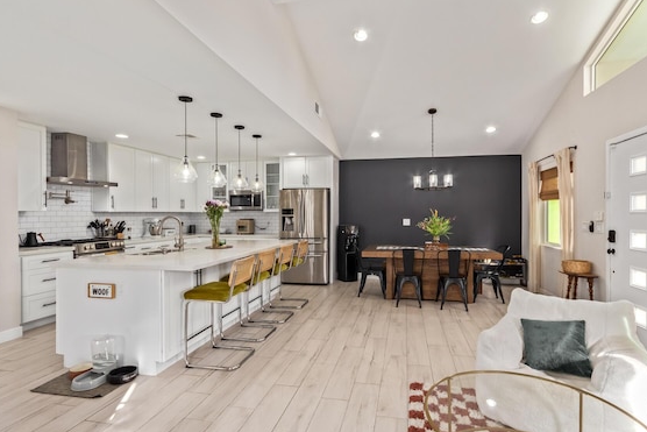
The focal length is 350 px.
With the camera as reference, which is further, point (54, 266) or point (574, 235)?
point (574, 235)

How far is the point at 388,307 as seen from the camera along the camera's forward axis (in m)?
4.92

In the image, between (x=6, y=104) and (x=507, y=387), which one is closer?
(x=507, y=387)

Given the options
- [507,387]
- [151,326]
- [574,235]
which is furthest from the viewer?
[574,235]

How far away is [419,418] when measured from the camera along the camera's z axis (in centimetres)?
220

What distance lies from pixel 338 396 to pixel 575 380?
1499mm

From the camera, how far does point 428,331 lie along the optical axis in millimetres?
3924

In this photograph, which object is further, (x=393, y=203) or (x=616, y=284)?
(x=393, y=203)

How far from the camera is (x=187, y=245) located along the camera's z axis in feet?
18.1

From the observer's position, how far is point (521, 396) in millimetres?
1840

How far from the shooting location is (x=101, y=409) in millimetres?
2433

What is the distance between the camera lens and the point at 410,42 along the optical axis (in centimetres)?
415

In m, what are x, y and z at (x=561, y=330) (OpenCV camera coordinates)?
(1.51, 0.72, 2.18)

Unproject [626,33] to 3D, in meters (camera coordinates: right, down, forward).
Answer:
(3.31, -1.99, 3.73)

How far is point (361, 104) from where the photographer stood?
5299mm

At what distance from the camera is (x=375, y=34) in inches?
157

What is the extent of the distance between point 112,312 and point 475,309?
4.28m

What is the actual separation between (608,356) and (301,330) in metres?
2.85

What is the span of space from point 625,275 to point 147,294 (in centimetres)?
453

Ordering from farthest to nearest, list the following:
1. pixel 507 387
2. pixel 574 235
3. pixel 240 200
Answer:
pixel 240 200 → pixel 574 235 → pixel 507 387

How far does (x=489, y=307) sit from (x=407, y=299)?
3.81 ft

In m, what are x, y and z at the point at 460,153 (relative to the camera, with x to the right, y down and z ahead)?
(2.64, -1.21, 6.71)

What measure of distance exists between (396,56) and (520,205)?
399 centimetres
